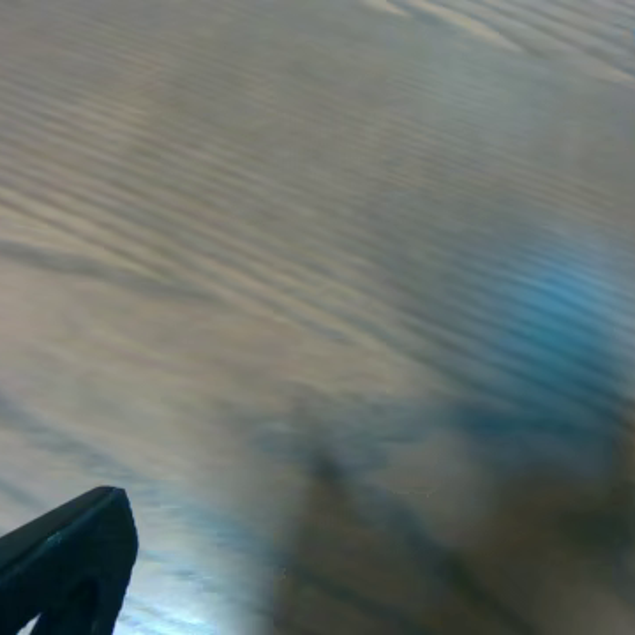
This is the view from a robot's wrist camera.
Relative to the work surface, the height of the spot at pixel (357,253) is 0.0 cm.
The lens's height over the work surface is 19.6 cm.
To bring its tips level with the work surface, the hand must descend 9.6 cm.
